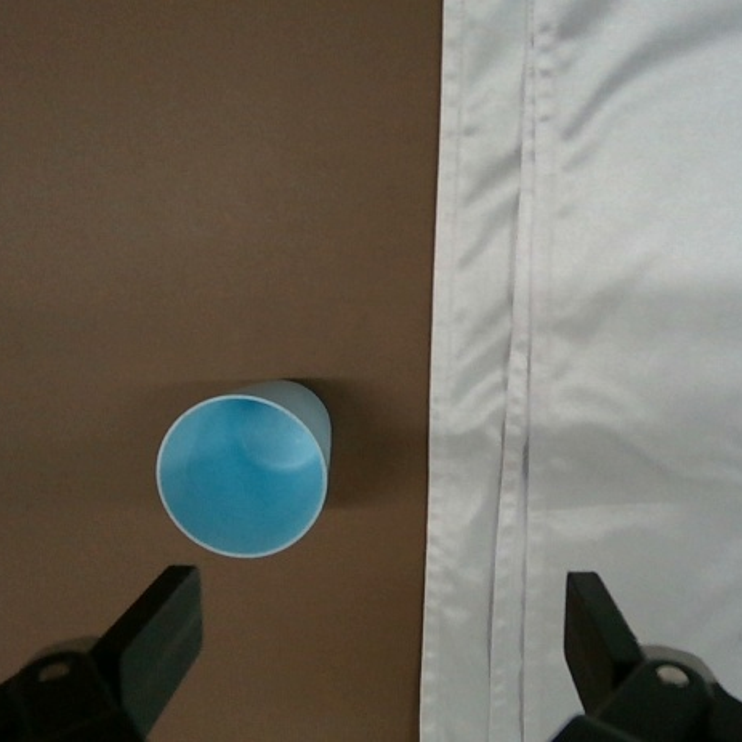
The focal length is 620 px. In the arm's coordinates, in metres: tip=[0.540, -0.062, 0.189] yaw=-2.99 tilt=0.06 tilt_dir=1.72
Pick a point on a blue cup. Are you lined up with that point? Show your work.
Blue cup: pixel (245, 475)
Spot straight below the gripper: (405, 422)
Offset right in the picture ≈ -0.090 m
Offset up in the picture ≈ -0.024 m
Picture right, in the arm's axes = (cos(yaw), sin(yaw)) = (cos(-2.99), sin(-2.99)) = (-0.989, -0.151)
Picture up, in the arm's axes = (-sin(yaw), cos(yaw)) = (0.151, -0.989)
Move = offset right × picture right + offset up × picture up = -0.090 × (-0.989, -0.151) + (-0.024) × (0.151, -0.989) = (0.085, 0.037) m
New position = tip + move = (0.540, -0.062) + (0.085, 0.037) = (0.625, -0.025) m
Length of the move = √(0.085² + 0.037²) = 0.093 m
Lined up (within 0.02 m)? 0.093 ≥ 0.02, so no
